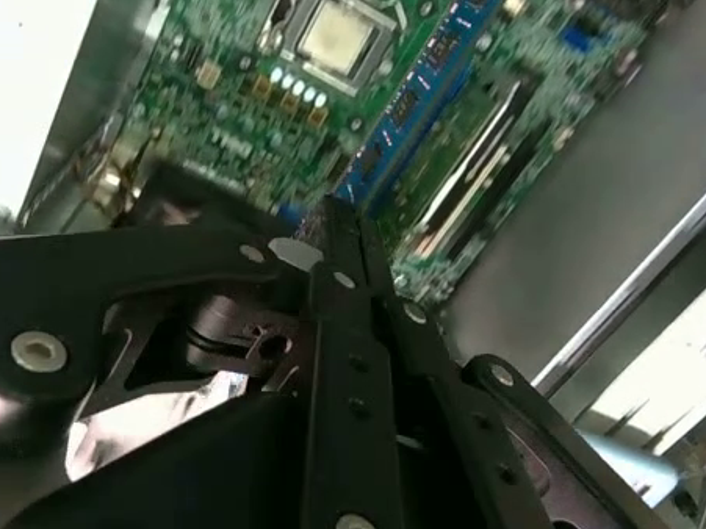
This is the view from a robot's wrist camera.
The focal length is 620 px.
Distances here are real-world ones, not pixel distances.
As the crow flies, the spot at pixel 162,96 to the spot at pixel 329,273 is 27.4 centimetres.
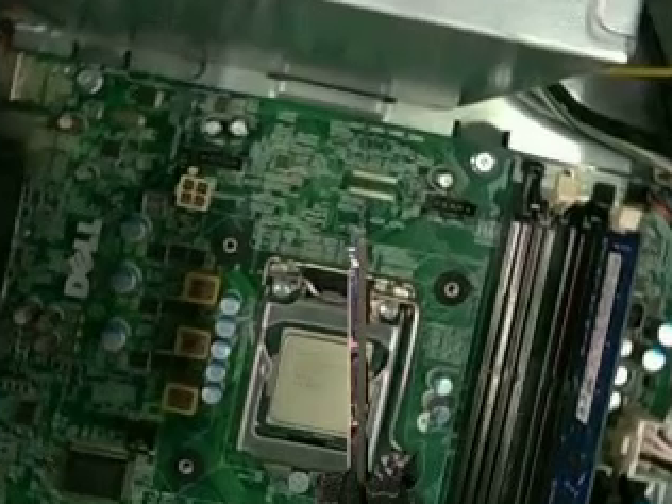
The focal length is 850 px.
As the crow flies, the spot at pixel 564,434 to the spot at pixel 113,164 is 17.1 centimetres.
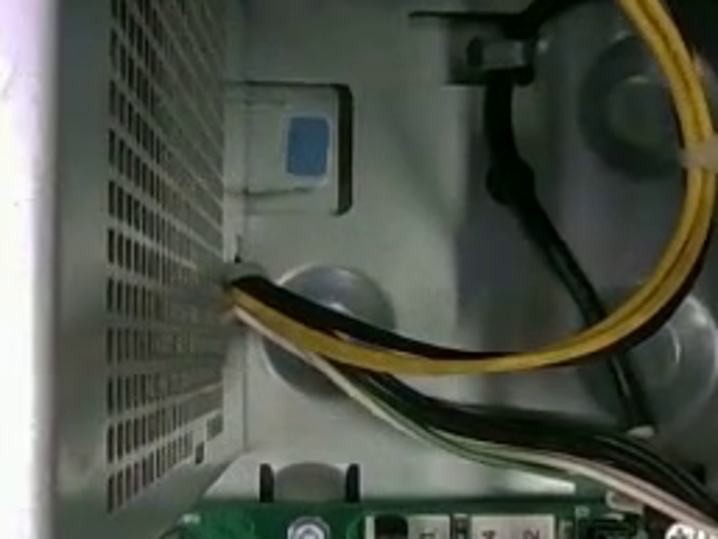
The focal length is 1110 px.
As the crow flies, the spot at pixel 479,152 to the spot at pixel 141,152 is 12.9 centimetres.
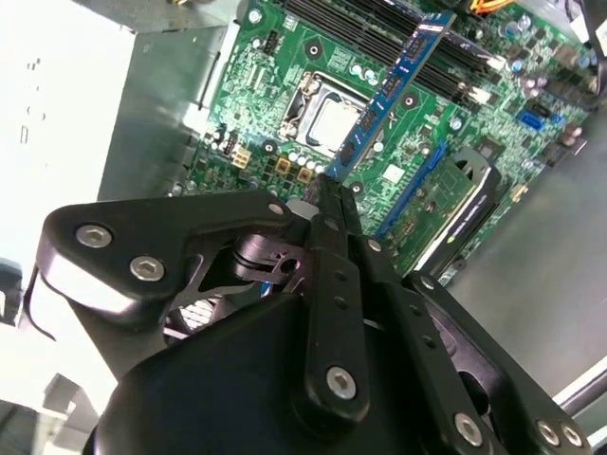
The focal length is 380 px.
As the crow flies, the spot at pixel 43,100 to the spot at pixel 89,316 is 9.9 centimetres.
